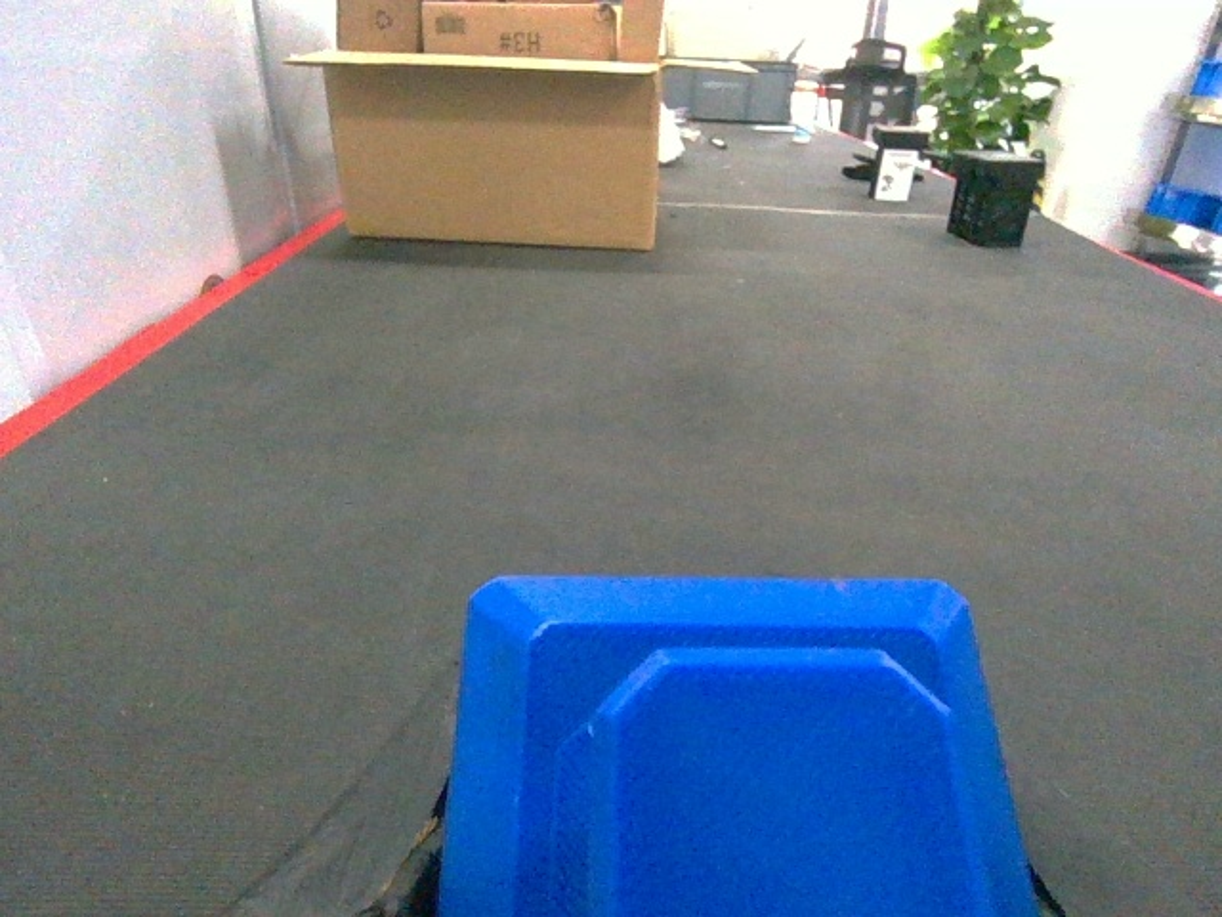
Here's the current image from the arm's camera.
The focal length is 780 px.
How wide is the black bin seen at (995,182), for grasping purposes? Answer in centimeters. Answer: 11.9 centimeters
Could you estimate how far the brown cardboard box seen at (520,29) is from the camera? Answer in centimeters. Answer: 103.0 centimeters
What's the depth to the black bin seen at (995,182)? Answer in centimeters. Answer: 121.8 centimeters
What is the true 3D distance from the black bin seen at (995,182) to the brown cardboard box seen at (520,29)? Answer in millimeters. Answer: 762 millimeters
